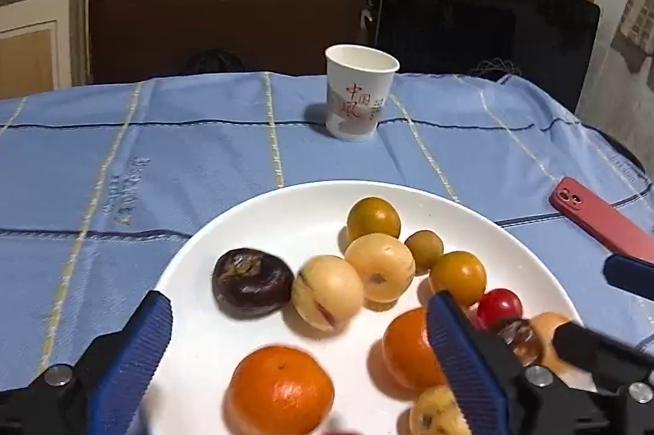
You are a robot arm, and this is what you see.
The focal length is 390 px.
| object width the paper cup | 0.061 metres. |
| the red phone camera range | 0.344 metres. |
